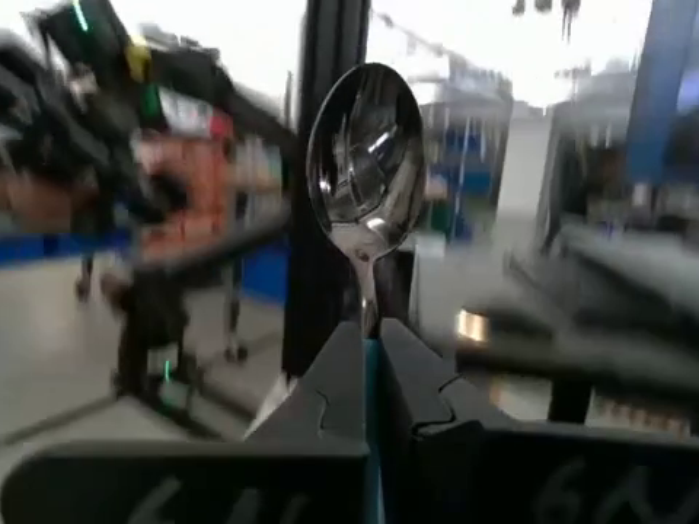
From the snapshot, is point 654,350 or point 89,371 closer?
point 654,350

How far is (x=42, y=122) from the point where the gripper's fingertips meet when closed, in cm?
35.0

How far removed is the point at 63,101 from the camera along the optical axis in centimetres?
34.5

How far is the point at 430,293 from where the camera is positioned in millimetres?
793

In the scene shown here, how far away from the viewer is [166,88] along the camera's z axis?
400mm

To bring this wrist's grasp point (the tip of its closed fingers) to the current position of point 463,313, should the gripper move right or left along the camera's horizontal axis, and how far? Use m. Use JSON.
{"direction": "right", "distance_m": 0.163}

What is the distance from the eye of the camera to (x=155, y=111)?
0.39m

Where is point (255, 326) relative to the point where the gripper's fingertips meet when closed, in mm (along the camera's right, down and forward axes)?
(-499, 323, 2340)

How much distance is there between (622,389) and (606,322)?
0.15 metres

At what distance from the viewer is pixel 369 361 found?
3.45 inches

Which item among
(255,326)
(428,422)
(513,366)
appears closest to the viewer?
(428,422)

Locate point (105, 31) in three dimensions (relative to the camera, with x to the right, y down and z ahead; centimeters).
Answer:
(-19.5, -18.4, 35.7)

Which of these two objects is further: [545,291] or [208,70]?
[545,291]

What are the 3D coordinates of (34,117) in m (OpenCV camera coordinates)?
(-0.238, -0.110, 0.333)

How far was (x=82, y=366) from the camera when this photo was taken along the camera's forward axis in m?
1.97

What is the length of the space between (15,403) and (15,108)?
176.8 cm

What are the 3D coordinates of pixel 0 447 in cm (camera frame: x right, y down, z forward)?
(-114.2, 60.9, 142.7)

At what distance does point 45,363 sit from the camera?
1.96 m

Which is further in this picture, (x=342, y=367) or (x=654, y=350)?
(x=654, y=350)

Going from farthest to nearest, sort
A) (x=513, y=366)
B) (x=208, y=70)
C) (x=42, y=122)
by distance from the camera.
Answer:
(x=513, y=366)
(x=208, y=70)
(x=42, y=122)

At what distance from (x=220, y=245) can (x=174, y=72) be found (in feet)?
0.60

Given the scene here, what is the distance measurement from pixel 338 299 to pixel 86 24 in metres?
0.29

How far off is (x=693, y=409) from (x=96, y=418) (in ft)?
5.72

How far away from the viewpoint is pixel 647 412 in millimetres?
593

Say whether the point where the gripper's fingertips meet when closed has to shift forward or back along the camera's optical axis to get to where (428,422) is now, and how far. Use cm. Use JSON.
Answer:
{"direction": "back", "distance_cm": 4.6}

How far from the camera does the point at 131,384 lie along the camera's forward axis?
1.601 feet

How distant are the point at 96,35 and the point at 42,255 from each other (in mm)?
2297
